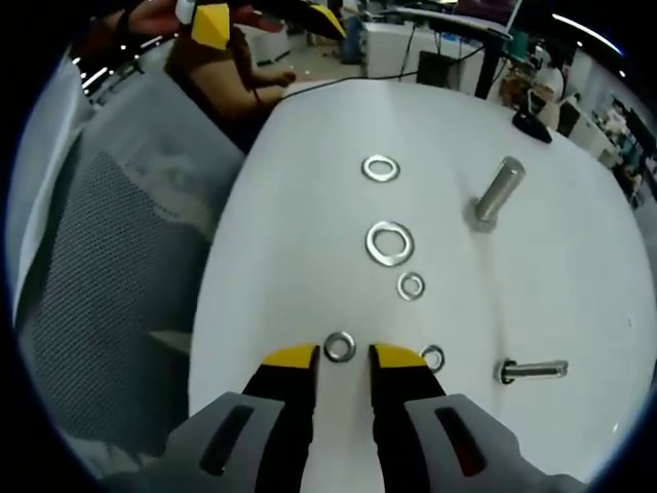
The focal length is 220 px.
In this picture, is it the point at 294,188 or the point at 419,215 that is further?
the point at 294,188

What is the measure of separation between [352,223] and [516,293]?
0.482 ft

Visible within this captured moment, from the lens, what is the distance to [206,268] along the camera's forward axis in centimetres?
15.7

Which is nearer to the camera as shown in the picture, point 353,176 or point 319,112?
point 353,176

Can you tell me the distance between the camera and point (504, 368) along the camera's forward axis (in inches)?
3.97

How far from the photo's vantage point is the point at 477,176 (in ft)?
0.602

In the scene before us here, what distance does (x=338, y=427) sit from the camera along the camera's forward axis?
0.100 meters

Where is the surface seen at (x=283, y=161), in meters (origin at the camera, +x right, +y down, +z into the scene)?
(-0.053, -0.092, 0.207)

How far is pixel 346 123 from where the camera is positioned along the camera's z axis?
0.764ft

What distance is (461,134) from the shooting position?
221 millimetres

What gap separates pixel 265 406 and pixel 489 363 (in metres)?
0.141

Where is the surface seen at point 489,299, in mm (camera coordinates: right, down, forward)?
(112, 35, 128)

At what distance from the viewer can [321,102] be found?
0.269 m

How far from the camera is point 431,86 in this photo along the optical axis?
0.301 meters

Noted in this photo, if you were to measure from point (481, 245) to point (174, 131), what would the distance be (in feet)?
0.982

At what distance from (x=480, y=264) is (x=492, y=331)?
52 millimetres

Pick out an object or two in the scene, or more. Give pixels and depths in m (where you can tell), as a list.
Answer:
- large bolt (498,191): 0.120 m
- small bolt (534,371)
- white table (299,135): 0.229 m
- small washer (339,348): 0.124 m

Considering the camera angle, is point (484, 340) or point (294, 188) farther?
point (294, 188)
